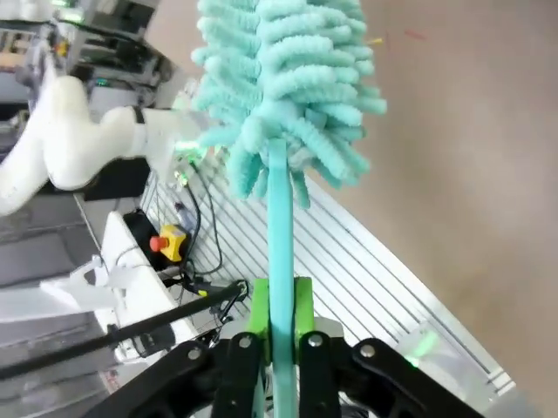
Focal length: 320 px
<question>Of the two, the spot at pixel 49,270 and the spot at pixel 128,93, which is closest to the camera?</question>
<answer>The spot at pixel 128,93.</answer>
<question>From the camera, how far is the spot at pixel 163,75?</question>
<answer>6.7 ft.</answer>
<question>Can you tell how far the spot at pixel 180,185 is from the camera?</question>
<answer>2.5 ft.</answer>
